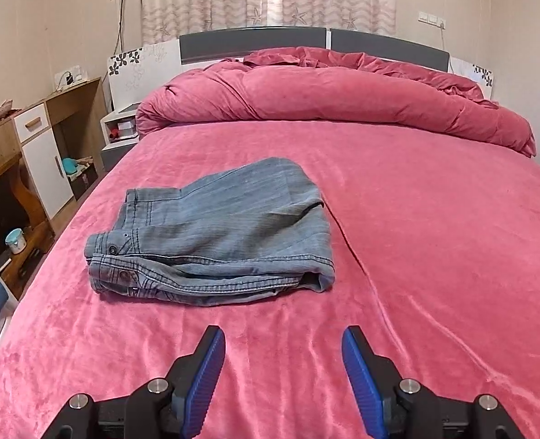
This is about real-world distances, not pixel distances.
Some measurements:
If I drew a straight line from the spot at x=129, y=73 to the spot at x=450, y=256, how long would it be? 2.047 m
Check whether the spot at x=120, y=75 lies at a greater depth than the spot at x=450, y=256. yep
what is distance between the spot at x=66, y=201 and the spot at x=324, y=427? 1.801 m
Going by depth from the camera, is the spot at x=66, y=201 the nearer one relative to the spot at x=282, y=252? nope
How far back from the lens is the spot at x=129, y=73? 1.576 m
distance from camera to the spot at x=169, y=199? 0.419 m
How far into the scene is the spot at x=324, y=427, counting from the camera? 0.199 m
